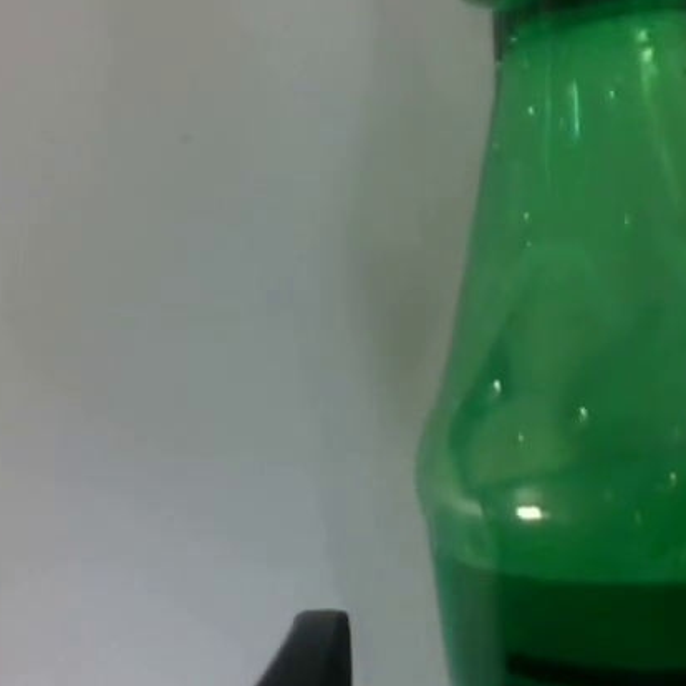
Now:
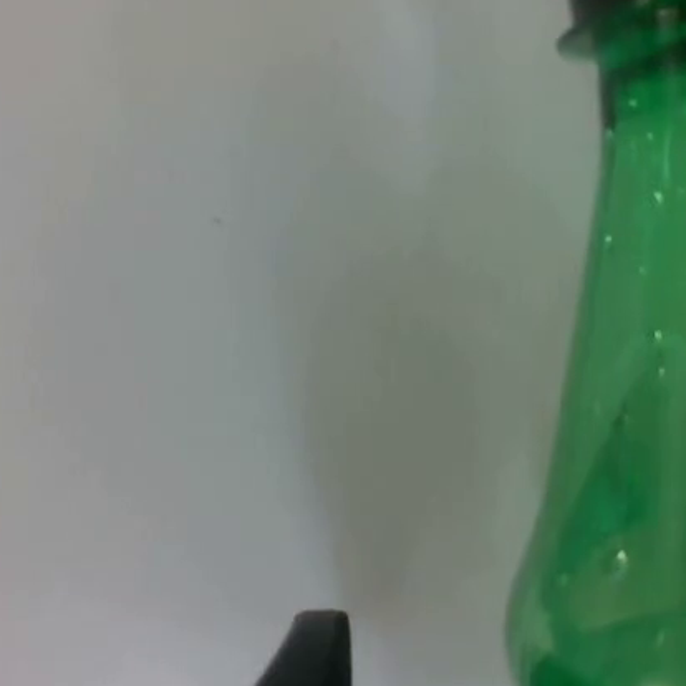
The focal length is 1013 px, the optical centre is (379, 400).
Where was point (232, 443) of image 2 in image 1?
[199, 331]
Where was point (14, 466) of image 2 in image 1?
[10, 347]
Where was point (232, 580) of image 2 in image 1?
[197, 449]
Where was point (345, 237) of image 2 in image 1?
[298, 156]
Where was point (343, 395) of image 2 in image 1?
[295, 292]
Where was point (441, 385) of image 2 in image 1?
[378, 285]
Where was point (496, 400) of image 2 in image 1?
[424, 299]
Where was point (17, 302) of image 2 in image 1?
[14, 204]
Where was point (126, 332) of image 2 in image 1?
[109, 233]
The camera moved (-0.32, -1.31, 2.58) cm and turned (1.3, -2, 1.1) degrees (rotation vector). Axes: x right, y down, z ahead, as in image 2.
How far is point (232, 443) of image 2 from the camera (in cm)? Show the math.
Match in image 1: (199, 331)
Lens distortion: small
Corrected for the turn = (199, 331) rotated by (-1.3, 2, -1.1) degrees = (234, 357)
Shift in y = 357 − 443 = -86 px
Pixels from centre = 357 − 400 = -43 px
Depth = (focal length × move down − pixels from centre × move ahead) ÷ shift = (1013 × (-1.31) − (-43) × 2.58) ÷ (-86) = (-1327.03 − (-110.94)) ÷ (-86) = -1216.09 ÷ (-86) = 14.1 cm
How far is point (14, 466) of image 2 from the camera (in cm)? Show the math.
Match in image 1: (10, 347)
Lens distortion: small
Corrected for the turn = (10, 347) rotated by (-1.3, 2, -1.1) degrees = (49, 377)
Shift in y = 377 − 466 = -89 px
Pixels from centre = 377 − 400 = -23 px
Depth = (focal length × move down − pixels from centre × move ahead) ÷ shift = (1013 × (-1.31) − (-23) × 2.58) ÷ (-89) = (-1327.03 − (-59.34)) ÷ (-89) = -1267.69 ÷ (-89) = 14.2 cm
